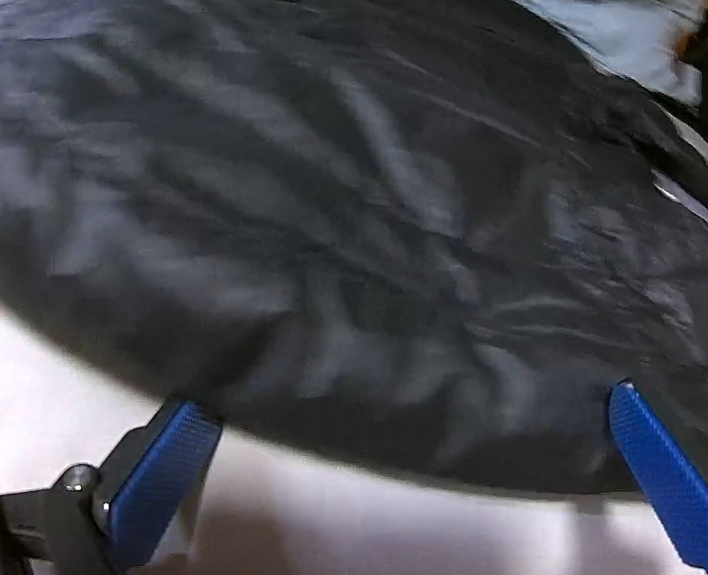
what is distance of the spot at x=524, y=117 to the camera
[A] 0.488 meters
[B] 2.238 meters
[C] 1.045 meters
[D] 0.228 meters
[D] 0.228 meters
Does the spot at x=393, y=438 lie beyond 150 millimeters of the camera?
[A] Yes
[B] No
[B] No
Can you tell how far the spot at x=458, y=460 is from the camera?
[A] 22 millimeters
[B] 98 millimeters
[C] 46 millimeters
[B] 98 millimeters
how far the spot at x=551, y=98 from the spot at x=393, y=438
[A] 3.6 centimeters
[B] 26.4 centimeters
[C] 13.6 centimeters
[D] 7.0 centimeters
[B] 26.4 centimeters
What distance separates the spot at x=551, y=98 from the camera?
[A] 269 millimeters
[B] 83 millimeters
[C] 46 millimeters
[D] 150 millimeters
[A] 269 millimeters
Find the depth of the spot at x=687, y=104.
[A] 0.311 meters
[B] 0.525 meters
[B] 0.525 meters
